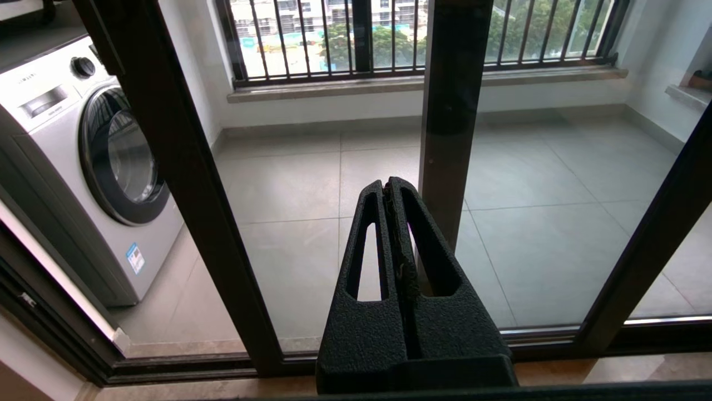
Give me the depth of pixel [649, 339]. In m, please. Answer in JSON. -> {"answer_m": 1.051}
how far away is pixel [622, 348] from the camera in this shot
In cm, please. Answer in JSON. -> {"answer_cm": 108.0}
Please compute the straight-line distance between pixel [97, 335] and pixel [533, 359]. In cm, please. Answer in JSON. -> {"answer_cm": 134.2}
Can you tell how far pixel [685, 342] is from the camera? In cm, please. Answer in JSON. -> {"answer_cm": 104.8}
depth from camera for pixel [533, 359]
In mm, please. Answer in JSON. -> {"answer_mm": 1074}
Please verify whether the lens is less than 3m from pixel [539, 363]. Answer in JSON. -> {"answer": true}
